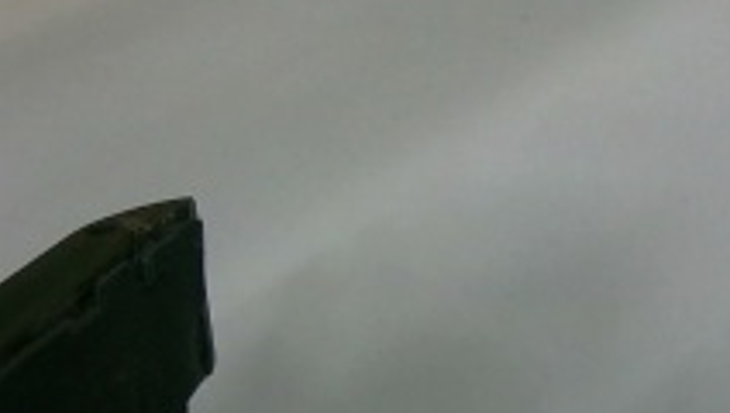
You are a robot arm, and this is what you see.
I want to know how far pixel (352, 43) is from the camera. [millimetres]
190 mm

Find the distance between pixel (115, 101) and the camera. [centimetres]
18.9 cm

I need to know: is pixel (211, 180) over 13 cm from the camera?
yes

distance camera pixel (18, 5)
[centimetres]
21.3 cm

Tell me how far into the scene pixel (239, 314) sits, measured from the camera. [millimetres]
153 mm

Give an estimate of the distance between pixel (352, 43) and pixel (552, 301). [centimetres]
8.5 cm

